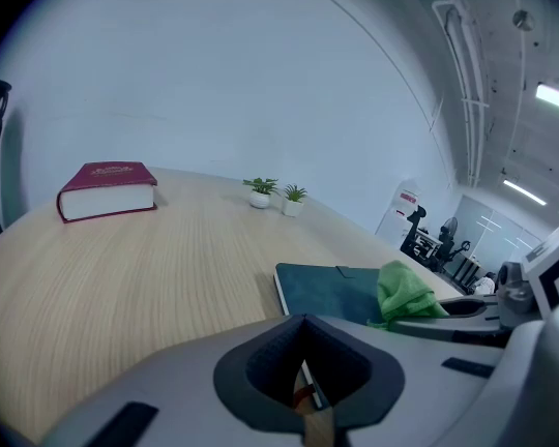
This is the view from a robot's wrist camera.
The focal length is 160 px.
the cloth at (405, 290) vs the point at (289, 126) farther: point at (289, 126)
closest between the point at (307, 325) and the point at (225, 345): point at (225, 345)
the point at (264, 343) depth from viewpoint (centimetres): 6.6
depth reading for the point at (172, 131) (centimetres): 62.1
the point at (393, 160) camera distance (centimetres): 129.5
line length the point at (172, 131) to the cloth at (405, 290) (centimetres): 94.1
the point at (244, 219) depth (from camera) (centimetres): 34.0
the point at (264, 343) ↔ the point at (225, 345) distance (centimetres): 2.0
